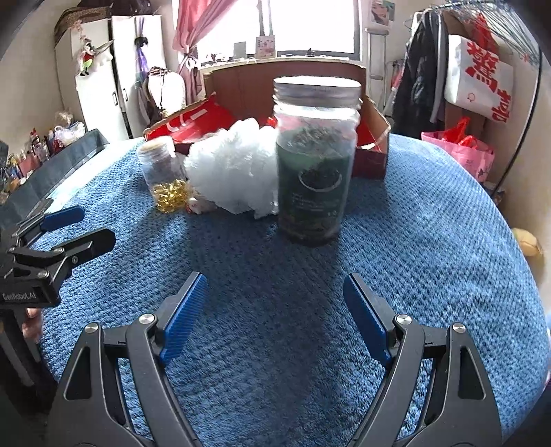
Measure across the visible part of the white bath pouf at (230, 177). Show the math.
Real size ≈ 7.8 cm
Edges: (230, 127), (231, 213)
Size in the image = √((231 - 230)² + (213 - 127)²) = 86 px
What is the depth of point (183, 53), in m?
1.533
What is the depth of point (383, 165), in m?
0.226
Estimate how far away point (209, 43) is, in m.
1.483
